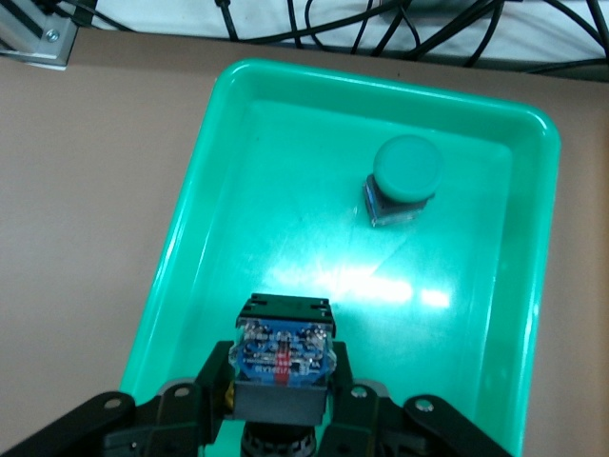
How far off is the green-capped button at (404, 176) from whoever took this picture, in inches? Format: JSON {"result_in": 8.1}
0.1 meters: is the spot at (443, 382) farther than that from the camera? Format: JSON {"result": true}
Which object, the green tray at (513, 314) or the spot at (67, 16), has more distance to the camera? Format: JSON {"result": "spot at (67, 16)"}
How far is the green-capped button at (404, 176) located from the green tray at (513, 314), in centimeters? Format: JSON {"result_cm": 12.4}
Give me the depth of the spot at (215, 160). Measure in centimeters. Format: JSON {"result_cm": 27.9}
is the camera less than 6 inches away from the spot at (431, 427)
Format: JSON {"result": true}
